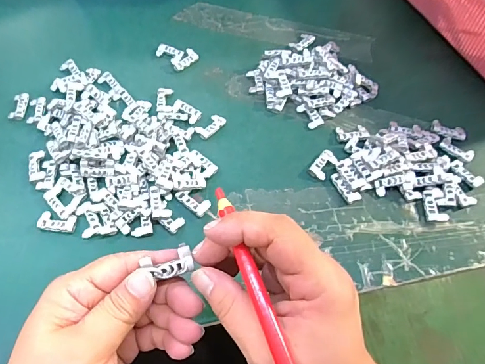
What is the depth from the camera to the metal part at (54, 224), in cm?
31.3
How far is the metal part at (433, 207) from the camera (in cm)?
32.7
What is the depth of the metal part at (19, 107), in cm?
37.4
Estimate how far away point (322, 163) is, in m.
0.34
